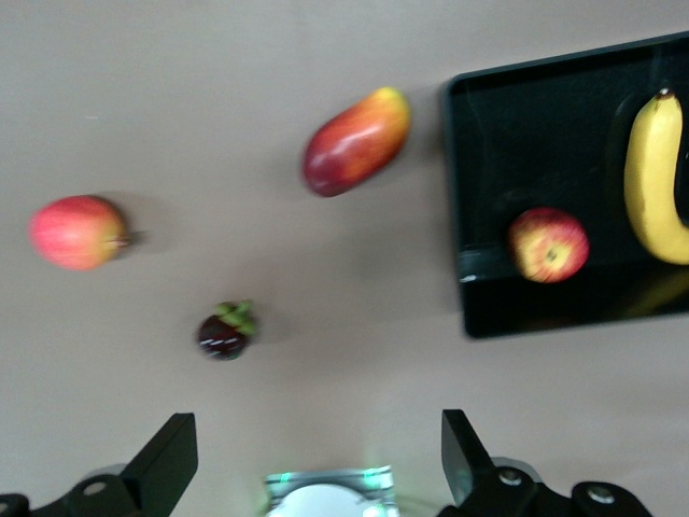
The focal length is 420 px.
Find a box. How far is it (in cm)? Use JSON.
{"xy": [538, 140], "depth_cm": 41.6}
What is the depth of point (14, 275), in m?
0.508
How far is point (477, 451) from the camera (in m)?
0.119
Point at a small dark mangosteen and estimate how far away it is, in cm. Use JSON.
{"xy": [224, 332], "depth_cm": 48.0}
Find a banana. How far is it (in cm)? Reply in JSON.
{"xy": [655, 178], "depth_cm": 39.3}
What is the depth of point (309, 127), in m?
0.418
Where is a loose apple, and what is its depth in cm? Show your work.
Position in the image: (75, 231)
Edge pixels: (65, 197), (93, 267)
Span in the image = √((93 − 65)² + (267 − 197)²) = 75 px
Actual span ≈ 7.6 cm
Distance from the camera = focal length × actual span / span in the image = 420 × 7.6 / 75 = 42.6 cm
